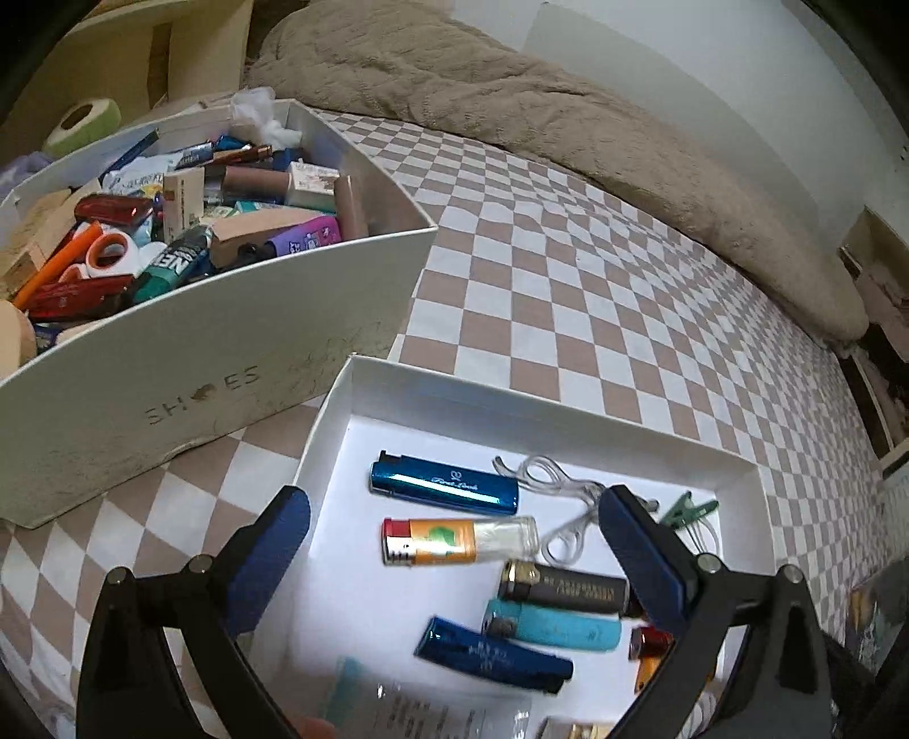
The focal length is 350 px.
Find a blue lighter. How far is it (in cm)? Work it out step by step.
Position in the image: (408, 478)
Endpoints: (440, 507), (449, 465)
Span in the image = √((449 − 440)² + (507 − 465)²) = 43 px
Real span ≈ 2.3 cm
Distance from the camera = focal length × real span ÷ span in the image = 350 × 2.3 ÷ 43 = 18.7 cm
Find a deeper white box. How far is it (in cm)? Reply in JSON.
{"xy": [339, 601], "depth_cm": 13.9}
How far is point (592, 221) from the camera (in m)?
0.442
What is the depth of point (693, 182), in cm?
51.5
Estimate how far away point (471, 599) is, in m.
0.153
